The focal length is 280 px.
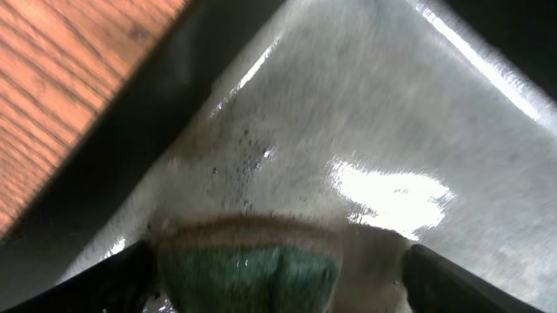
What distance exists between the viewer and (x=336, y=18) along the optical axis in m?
0.094

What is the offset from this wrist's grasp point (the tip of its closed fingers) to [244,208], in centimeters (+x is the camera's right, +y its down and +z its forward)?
(-1.1, -1.6, 0.1)

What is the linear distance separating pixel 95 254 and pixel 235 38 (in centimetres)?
8.5

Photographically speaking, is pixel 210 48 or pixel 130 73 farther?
pixel 130 73

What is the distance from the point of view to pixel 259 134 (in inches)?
3.75

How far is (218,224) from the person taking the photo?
9.3 centimetres

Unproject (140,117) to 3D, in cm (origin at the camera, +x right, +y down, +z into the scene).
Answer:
(-3.5, -1.0, 7.2)

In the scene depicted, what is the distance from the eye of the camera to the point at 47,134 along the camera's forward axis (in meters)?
0.100

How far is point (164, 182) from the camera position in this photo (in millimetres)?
94

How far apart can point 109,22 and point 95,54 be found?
1.2cm

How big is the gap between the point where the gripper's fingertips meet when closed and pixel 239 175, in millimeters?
30

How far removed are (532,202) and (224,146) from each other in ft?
0.362

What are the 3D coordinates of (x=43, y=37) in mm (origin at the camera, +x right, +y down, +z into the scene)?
(-83, -42, 99)

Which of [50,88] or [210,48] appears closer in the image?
[210,48]

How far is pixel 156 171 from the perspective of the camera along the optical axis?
3.65 inches

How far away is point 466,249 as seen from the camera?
3.92 inches

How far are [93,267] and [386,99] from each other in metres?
0.100

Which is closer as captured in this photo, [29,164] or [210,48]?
[210,48]

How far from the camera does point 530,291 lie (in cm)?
10.1

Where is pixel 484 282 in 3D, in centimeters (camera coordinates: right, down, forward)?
(4.9, 3.0, 6.7)

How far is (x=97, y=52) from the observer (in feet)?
0.326

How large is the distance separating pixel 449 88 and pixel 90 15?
0.128 metres

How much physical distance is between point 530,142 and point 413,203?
0.047 meters

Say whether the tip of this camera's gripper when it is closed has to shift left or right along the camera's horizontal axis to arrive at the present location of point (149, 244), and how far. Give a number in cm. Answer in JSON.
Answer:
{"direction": "left", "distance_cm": 4.2}
